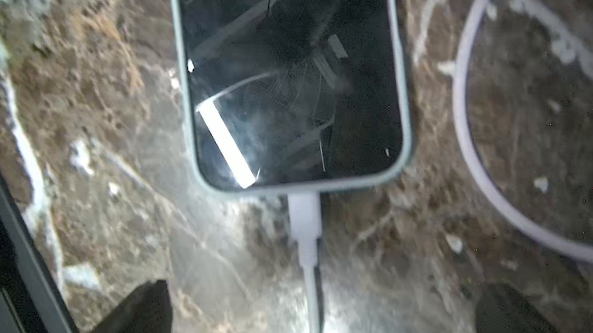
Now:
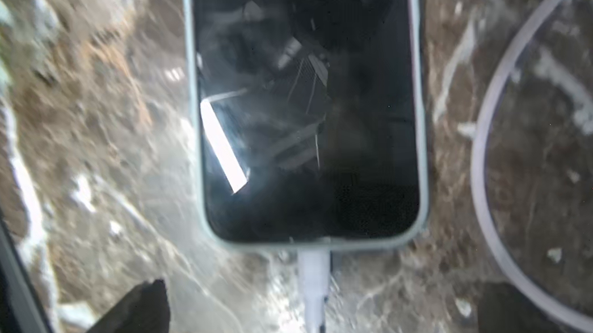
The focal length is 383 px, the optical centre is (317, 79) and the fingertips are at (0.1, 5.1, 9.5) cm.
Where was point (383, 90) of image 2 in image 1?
[362, 35]
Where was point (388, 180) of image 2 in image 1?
[373, 124]
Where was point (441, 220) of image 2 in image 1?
[427, 158]
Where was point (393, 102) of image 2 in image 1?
[373, 47]
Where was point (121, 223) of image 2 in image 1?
[119, 184]
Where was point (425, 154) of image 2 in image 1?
[404, 90]
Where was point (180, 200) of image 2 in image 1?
[174, 157]
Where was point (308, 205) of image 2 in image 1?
[296, 150]
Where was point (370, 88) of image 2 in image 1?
[350, 34]
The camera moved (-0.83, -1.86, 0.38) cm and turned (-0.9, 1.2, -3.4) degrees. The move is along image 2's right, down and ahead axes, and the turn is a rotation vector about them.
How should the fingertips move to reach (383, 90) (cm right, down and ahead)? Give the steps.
In image 1: (362, 35)
Lens distortion: small
With the camera's turn undone = (362, 35) rotated by (0.9, -1.2, 3.4) degrees = (357, 32)
Disparity in y = 32 − 90 = -58 px
Pixels from centre = 32 − 79 = -47 px
Depth = (focal length × move down − pixels from centre × move ahead) ÷ disparity = (383 × (-1.86) − (-47) × 0.38) ÷ (-58) = (-712.38 − (-17.86)) ÷ (-58) = -694.52 ÷ (-58) = 12.0 cm
Right of the camera = (x − centre x) × depth ÷ focal length = (383 − 317) × 12.0 ÷ 383 = 2.1 cm
Down from the camera = (y − centre y) × depth ÷ focal length = (90 − 79) × 12.0 ÷ 383 = 0.3 cm
From the fingertips = (right, down, depth) − fingertips = (2.1, 0.3, 12.0) − (0.1, 5.1, 9.5) = (2.0, -4.8, 2.5) cm
Between the fingers? no
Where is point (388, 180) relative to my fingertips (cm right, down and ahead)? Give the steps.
In image 1: (373, 124)
Lens distortion: small
With the camera's turn undone = (373, 124) rotated by (0.9, -1.2, 3.4) degrees = (362, 121)
Disparity in y = 121 − 180 = -59 px
Pixels from centre = 121 − 79 = 42 px
Depth = (focal length × move down − pixels from centre × move ahead) ÷ disparity = (383 × (-1.86) − 42 × 0.38) ÷ (-59) = (-712.38 − 15.96) ÷ (-59) = -728.34 ÷ (-59) = 12.3 cm
Right of the camera ≈ 2.3 cm
Down from the camera ≈ 3.0 cm
From the fingertips = (right, down, depth) − fingertips = (2.3, 3.0, 12.3) − (0.1, 5.1, 9.5) = (2.2, -2.1, 2.8) cm
Between the fingers? no
